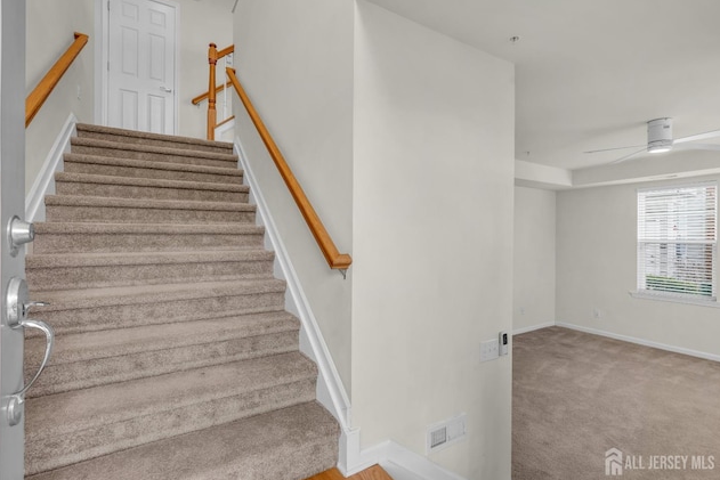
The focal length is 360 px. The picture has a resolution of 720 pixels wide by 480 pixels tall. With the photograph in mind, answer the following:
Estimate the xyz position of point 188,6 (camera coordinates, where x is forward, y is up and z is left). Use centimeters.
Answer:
(457, 295, 216)

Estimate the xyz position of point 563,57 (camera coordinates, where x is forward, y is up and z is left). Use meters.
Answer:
(2.04, 1.03, -1.15)

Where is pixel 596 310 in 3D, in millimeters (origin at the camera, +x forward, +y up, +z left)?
(5720, -1117, -3732)

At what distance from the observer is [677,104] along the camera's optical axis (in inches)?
106

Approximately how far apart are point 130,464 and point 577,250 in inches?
252

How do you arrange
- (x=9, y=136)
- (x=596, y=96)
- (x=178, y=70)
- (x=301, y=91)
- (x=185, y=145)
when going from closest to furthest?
(x=9, y=136)
(x=301, y=91)
(x=596, y=96)
(x=185, y=145)
(x=178, y=70)

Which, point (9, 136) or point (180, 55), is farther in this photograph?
point (180, 55)

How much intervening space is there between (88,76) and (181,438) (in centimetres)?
368

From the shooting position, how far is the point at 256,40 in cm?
285

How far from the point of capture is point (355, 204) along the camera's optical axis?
1593 mm

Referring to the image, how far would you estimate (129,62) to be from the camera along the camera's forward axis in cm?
418

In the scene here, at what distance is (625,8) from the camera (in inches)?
62.1

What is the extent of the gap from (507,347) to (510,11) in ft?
5.83

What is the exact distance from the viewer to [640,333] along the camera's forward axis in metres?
5.26

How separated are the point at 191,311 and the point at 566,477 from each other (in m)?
2.67

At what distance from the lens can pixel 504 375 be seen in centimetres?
219

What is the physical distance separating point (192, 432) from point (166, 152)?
223 cm

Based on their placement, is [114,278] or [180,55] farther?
[180,55]

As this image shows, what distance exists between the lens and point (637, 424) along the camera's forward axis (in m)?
3.09

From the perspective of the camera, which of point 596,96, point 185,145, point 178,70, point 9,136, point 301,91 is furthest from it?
point 178,70

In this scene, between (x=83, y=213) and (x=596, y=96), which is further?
(x=596, y=96)

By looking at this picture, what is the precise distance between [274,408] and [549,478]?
6.58 ft

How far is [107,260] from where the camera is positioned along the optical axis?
194cm
